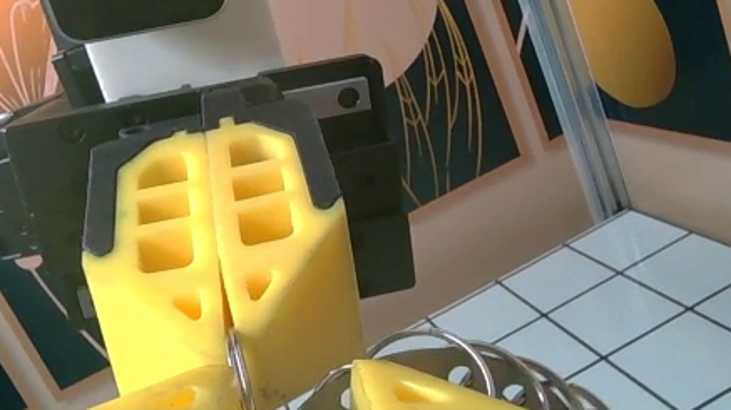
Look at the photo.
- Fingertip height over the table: 40 cm
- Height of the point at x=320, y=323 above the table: 39 cm
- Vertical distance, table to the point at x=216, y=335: 40 cm
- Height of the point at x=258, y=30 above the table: 44 cm
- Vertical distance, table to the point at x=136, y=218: 42 cm
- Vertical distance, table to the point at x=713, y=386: 0 cm
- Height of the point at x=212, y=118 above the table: 43 cm
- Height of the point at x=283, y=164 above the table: 42 cm
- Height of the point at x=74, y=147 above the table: 43 cm
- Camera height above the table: 45 cm
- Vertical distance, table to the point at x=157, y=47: 45 cm
